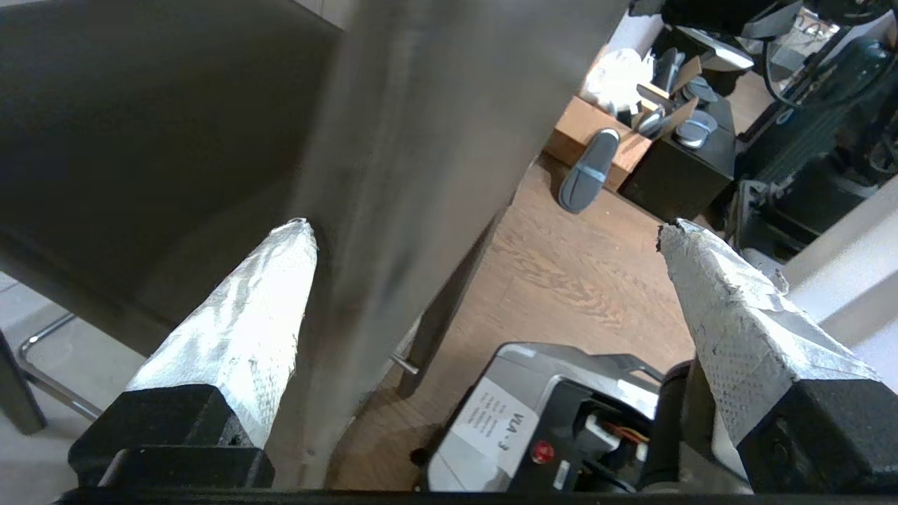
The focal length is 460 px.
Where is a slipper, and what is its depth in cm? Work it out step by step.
Position in the image: (584, 181)
Opposite edges: (565, 210), (617, 133)
Size in the image = sqrt((617 - 565)^2 + (210 - 133)^2) = 93 px
Actual size ≈ 27.8 cm
Distance from the camera = focal length * actual size / size in the image = 460 * 27.8 / 93 = 137.5 cm
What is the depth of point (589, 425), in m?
0.726
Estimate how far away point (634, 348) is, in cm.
114.8
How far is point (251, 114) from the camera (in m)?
0.403
